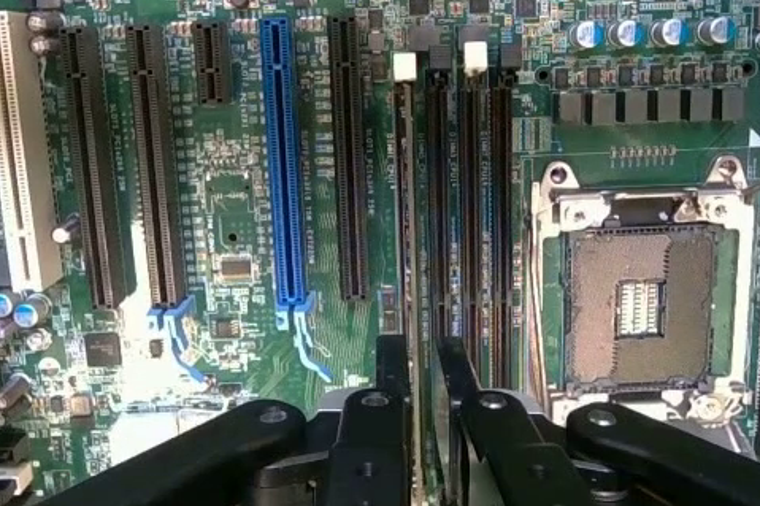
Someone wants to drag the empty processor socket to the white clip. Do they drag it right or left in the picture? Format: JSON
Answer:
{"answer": "left"}
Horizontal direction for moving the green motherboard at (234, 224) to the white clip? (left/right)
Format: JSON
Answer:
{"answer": "right"}
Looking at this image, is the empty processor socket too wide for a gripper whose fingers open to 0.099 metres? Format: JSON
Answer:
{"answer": false}
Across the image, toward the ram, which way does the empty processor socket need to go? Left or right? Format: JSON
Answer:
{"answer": "left"}
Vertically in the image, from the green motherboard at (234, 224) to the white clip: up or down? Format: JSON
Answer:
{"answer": "up"}
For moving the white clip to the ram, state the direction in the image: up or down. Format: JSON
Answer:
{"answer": "down"}
